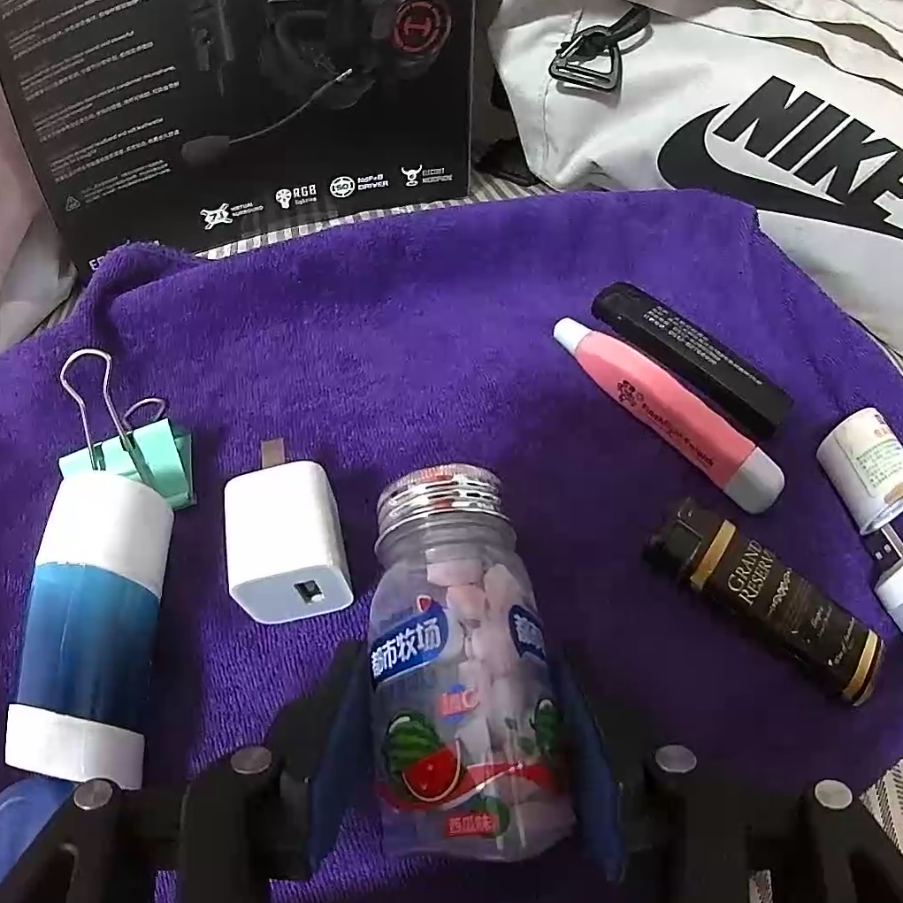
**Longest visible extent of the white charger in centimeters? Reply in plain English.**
Roughly 3.8cm at its longest.

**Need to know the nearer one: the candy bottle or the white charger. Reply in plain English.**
Pretty sure it's the candy bottle.

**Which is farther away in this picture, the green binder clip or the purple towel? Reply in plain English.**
The purple towel is further away.

